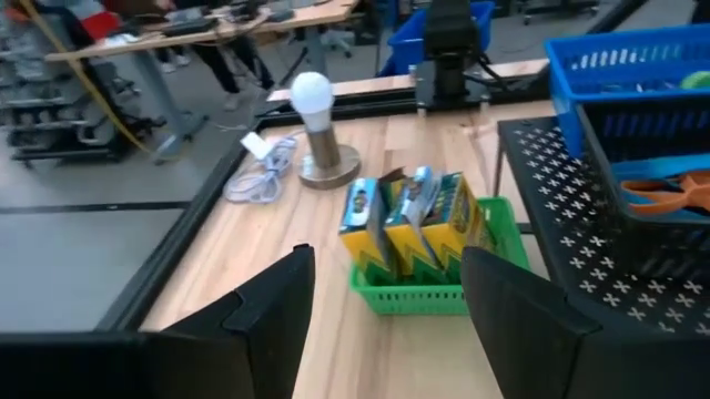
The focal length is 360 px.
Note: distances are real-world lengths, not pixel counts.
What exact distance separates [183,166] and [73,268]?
87.4 cm

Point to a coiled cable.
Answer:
(261,176)

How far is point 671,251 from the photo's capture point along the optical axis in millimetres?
161

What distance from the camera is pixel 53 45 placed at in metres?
2.040

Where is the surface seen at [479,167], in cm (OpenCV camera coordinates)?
(16.9, -4.9, 50.0)

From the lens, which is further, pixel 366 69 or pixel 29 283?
pixel 366 69

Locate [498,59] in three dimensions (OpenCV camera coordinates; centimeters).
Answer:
(109.8, -112.4, 278.9)

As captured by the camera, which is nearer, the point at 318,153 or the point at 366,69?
the point at 318,153

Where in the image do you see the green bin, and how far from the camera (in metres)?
[427,290], 0.303 metres

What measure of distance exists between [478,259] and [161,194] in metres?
2.421

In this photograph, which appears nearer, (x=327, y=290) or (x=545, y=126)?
(x=545, y=126)

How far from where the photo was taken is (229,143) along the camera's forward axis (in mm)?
2538

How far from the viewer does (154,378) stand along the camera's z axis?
3.6cm

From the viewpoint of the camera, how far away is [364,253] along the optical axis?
1.030ft

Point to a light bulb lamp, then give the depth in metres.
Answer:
[314, 132], 0.501 metres

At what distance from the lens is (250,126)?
0.692m

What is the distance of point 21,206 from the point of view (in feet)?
7.794

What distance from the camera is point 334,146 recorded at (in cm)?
52.2

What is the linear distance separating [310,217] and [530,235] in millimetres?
269

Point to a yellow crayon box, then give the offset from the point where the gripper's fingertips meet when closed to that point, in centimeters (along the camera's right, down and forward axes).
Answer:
(437,216), offset (5.7, -0.7, 19.3)

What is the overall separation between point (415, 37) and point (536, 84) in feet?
4.334
